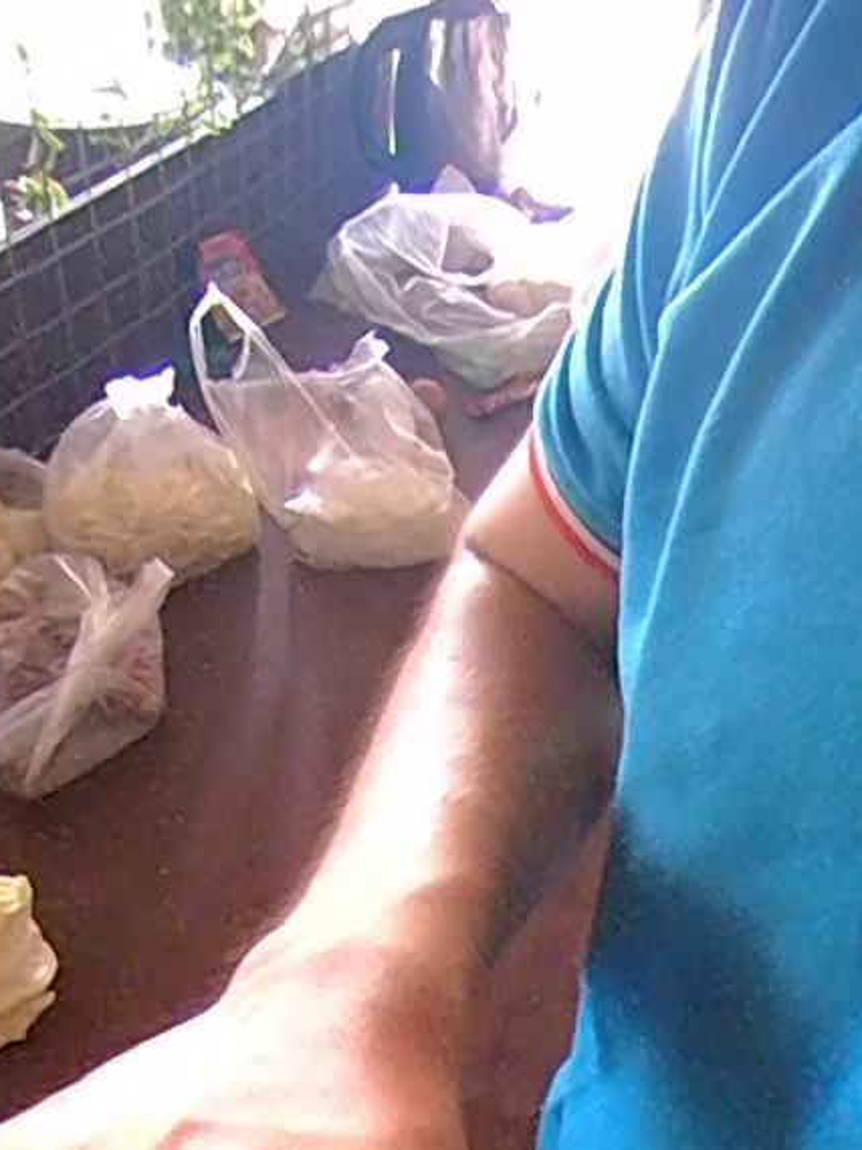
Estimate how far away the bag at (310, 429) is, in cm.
77.8
